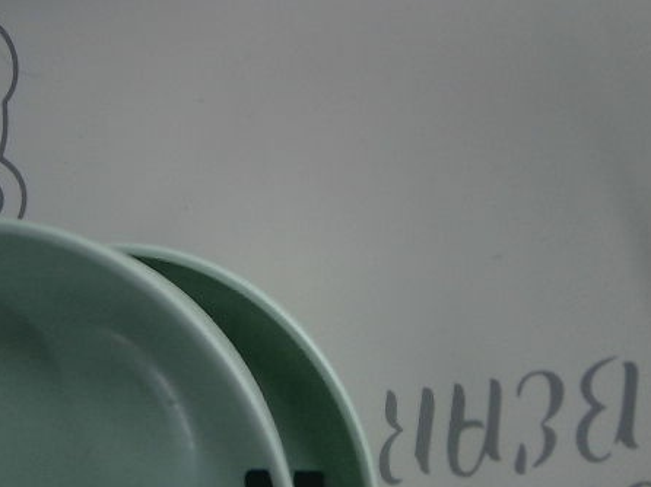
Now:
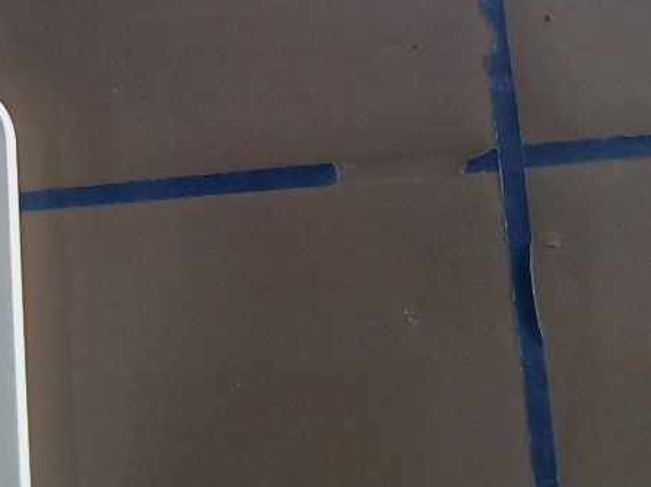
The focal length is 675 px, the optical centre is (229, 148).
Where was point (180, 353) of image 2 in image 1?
out of view
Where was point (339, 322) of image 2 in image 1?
out of view
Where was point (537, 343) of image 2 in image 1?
out of view
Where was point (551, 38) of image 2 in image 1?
out of view
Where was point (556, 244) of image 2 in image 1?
out of view
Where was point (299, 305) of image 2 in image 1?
out of view
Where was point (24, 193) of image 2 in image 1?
out of view
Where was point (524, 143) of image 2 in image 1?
out of view
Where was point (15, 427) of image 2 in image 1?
out of view
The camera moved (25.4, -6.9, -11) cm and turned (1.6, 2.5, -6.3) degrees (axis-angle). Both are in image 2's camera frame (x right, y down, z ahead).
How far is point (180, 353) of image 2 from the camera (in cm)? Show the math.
Match in image 1: out of view, so can't triangulate
Depth ~ 30.2 cm
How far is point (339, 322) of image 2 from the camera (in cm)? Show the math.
Match in image 1: out of view, so can't triangulate
Depth ~ 29.1 cm
